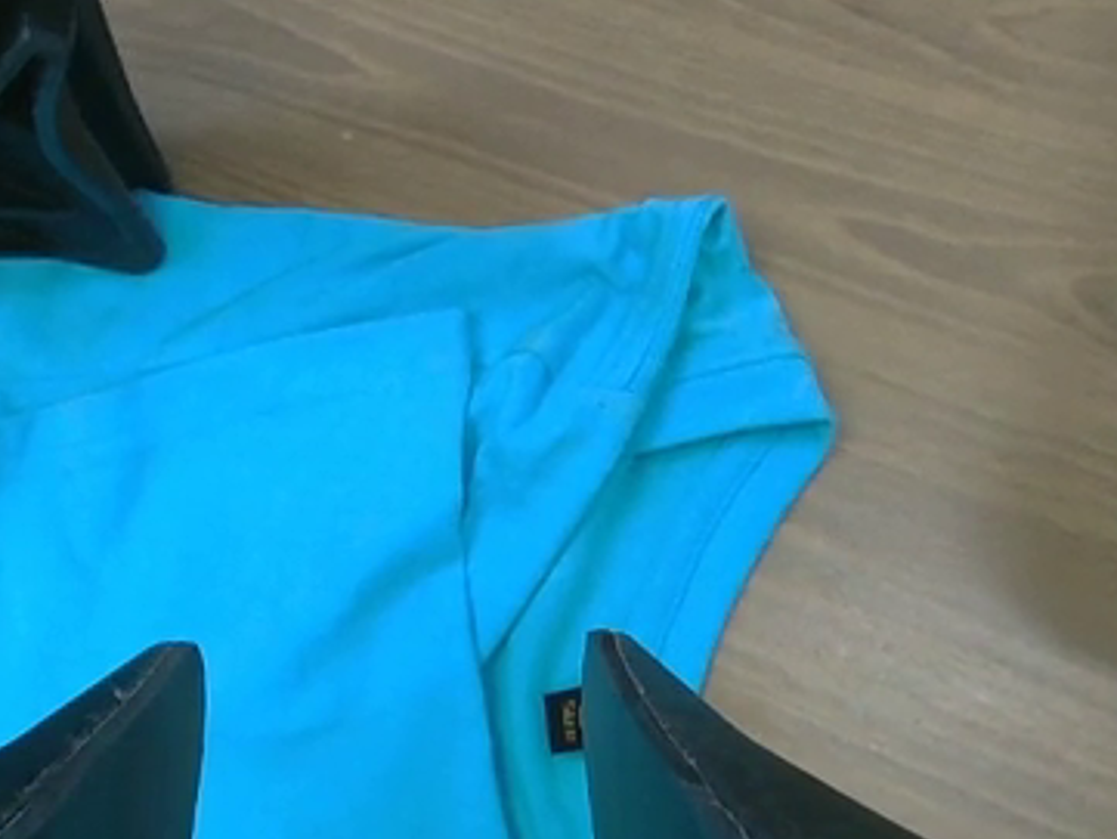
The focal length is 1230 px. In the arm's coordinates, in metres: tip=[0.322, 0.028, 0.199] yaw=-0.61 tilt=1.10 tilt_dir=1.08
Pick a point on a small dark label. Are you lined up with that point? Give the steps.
Small dark label: at (555, 716)
Going straight down, the gripper lands at: (570, 718)
Gap right in the image: about -0.004 m
Gap up in the image: about 0.001 m
Image right, in the arm's axes = (cos(yaw), sin(yaw)) = (cos(-0.61), sin(-0.61)) = (0.820, -0.573)
Image up, in the arm's axes = (-sin(yaw), cos(yaw)) = (0.573, 0.820)
Move = gap right * image right + gap up * image up = -0.004 * (0.820, -0.573) + 0.001 * (0.573, 0.820) = (-0.003, 0.003) m
Goal = tip + move = (0.322, 0.028) + (-0.003, 0.003) = (0.319, 0.031) m
Length of the move = sqrt((-0.003)^2 + 0.003^2) = 0.004 m
Lined up (within 0.02 m)? 0.004 < 0.02, so yes
